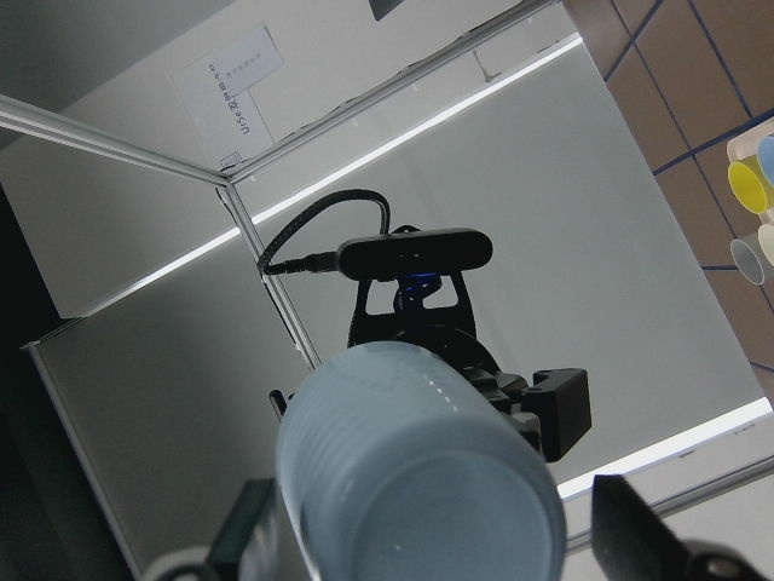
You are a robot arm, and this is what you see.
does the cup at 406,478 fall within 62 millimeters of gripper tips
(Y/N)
Y.
